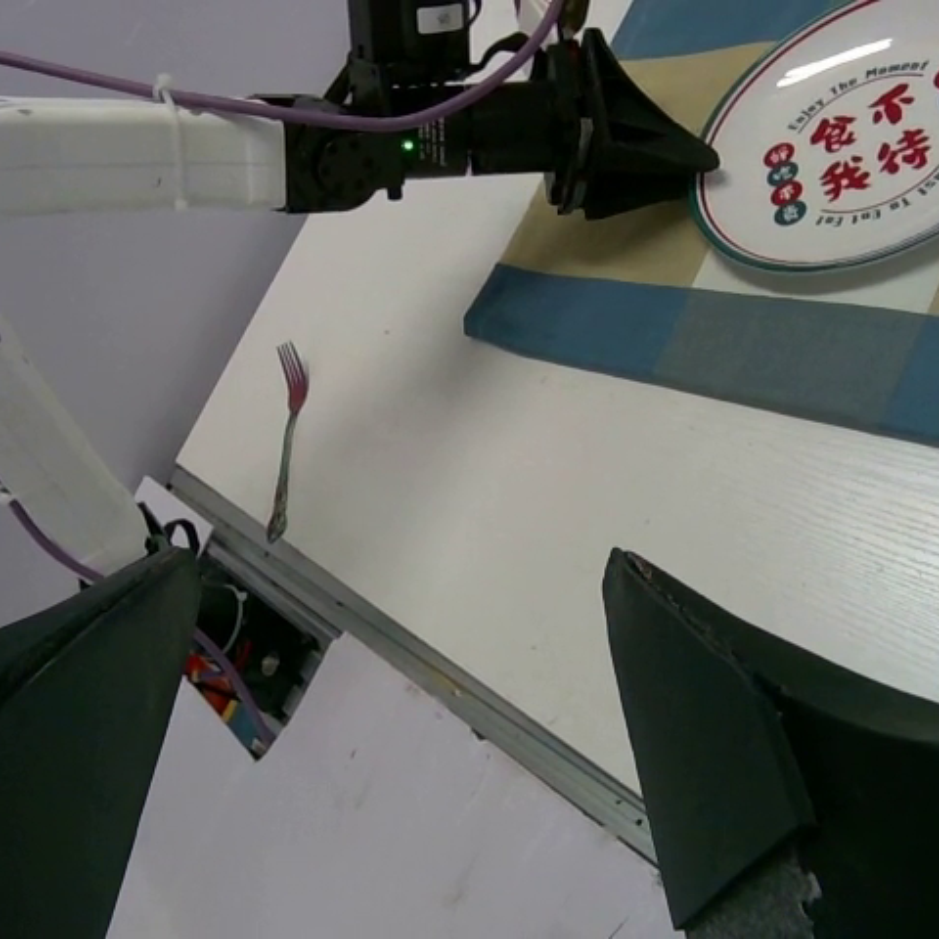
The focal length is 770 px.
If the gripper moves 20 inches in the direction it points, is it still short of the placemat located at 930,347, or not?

No

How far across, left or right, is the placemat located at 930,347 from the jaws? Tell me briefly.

It's 10.0 inches to the right.

